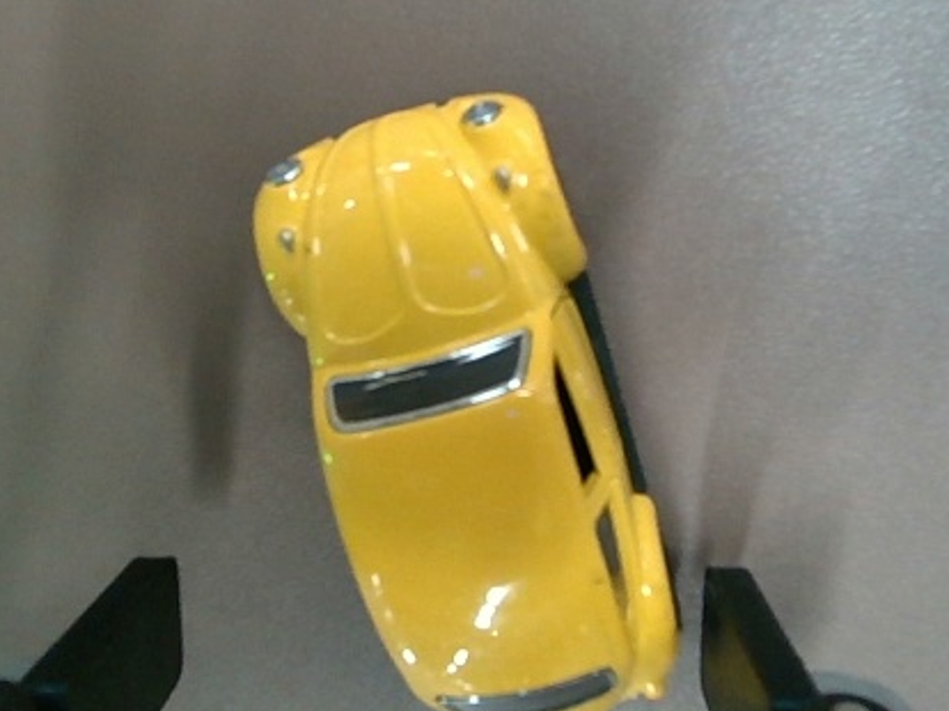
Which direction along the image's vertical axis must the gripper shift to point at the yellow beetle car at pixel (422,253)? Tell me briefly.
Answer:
Should be up.
